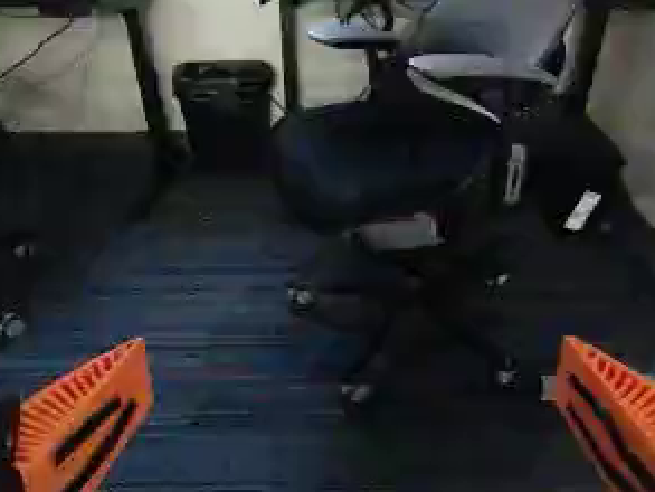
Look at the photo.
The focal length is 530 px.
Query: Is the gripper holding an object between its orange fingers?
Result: No, there is nothing held between the orange fingers.
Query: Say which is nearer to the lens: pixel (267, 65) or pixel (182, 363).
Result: pixel (182, 363)
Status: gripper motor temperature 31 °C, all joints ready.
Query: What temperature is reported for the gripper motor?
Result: The gripper motor temperature is reported as 31 °C.
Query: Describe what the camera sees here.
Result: A dark office chair on casters stands on a blue and dark striped carpet, with a black bin near the pale wall behind it. Desk legs and a few cables are visible toward the back. Two orange gripper fingers reach in from the lower left and lower right.
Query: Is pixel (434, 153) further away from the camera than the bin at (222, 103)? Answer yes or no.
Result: no
